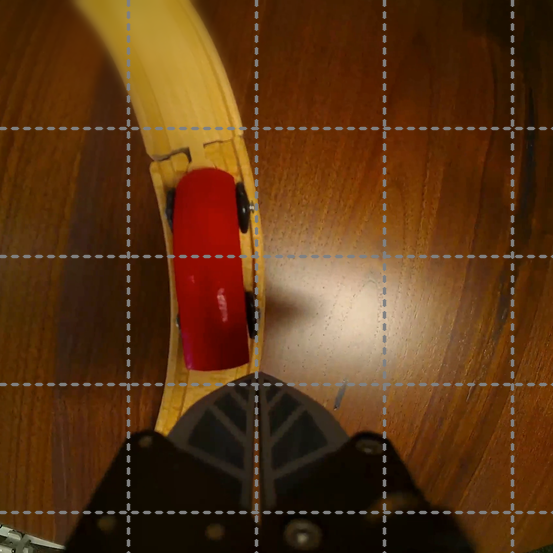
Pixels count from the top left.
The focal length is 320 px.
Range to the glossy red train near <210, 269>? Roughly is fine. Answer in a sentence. The distance from the camera to the glossy red train near <210, 269> is 110 millimetres.
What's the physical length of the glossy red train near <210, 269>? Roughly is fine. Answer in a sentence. Based on the photo, the length of the glossy red train near <210, 269> is estimated at 76 millimetres.
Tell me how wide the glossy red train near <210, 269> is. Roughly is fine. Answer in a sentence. The span of the glossy red train near <210, 269> from edge to edge is 25 millimetres.
